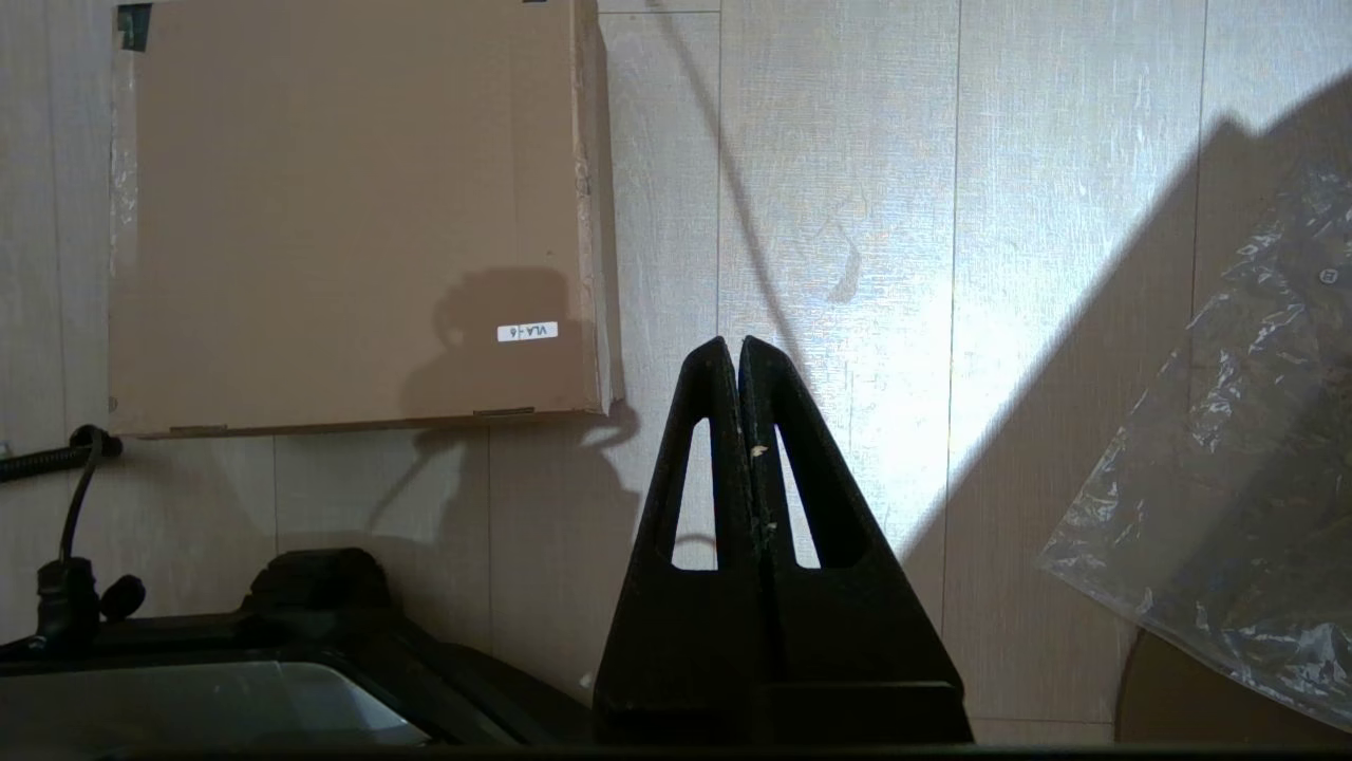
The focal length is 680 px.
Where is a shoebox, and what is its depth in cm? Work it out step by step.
Position in the image: (349, 210)
Edge pixels: (135, 220), (600, 203)
Apparent span = √((600 - 135)² + (220 - 203)²) = 465 px
Physical span ≈ 34.0 cm
Distance = focal length · physical span / apparent span = 680 · 34.0 / 465 = 49.7 cm
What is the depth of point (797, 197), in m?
0.662
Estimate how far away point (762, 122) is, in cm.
66.1
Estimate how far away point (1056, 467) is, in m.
0.638
